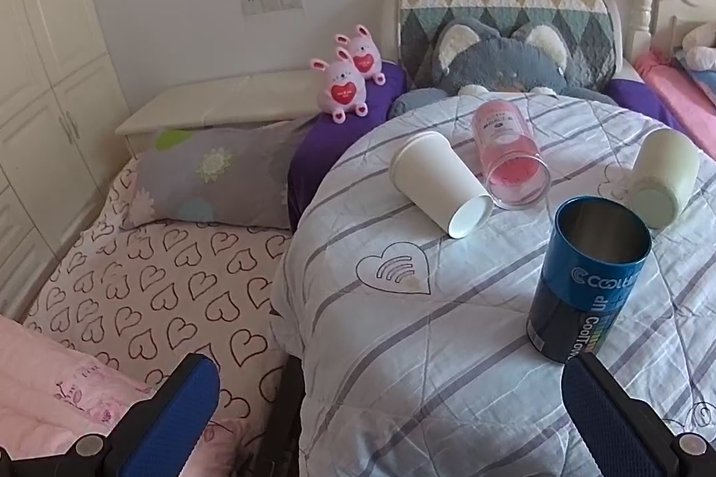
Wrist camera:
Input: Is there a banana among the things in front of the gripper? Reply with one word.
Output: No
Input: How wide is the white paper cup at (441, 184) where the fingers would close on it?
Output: 6.1 centimetres or so.
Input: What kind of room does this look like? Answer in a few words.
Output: A bedroom
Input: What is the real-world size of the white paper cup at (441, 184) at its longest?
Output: Around 10.4 centimetres, longest side.
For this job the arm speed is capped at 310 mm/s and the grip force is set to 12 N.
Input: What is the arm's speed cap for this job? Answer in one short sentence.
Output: The arm speed is capped at 310 mm/s.
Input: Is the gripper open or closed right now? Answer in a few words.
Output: It is wide open.
